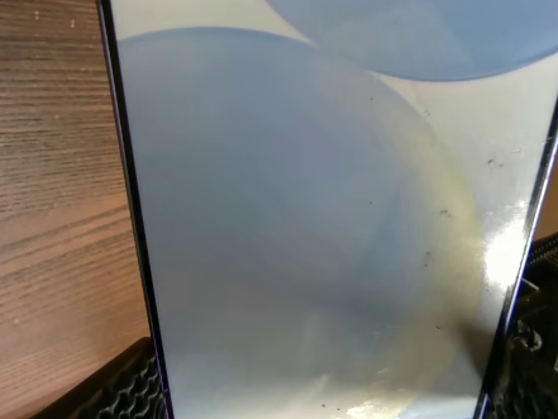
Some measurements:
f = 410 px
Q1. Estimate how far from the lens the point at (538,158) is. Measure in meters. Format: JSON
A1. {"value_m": 0.072}

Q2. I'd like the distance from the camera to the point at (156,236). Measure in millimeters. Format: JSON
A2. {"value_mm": 83}

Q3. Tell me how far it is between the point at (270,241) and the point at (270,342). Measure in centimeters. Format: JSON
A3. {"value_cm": 2.5}

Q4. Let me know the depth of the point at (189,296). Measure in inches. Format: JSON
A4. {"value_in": 3.5}

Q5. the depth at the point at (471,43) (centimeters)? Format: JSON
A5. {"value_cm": 6.6}

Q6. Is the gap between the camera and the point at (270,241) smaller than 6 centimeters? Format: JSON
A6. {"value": false}

